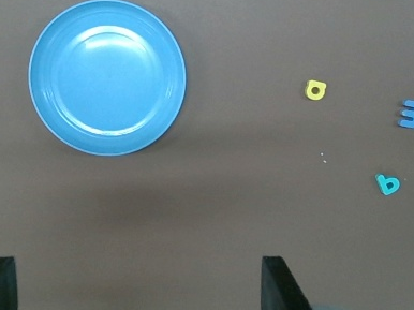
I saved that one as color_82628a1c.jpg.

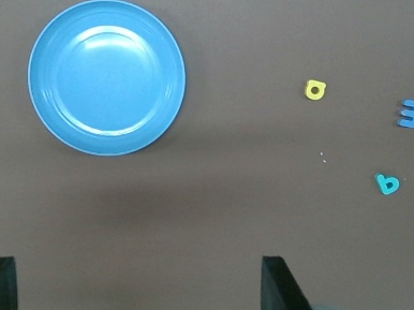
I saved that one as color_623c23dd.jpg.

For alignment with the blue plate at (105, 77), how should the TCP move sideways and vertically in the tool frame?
Just 6.9 cm left and 6.9 cm up.
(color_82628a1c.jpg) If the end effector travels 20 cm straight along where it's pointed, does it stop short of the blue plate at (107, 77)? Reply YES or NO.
YES
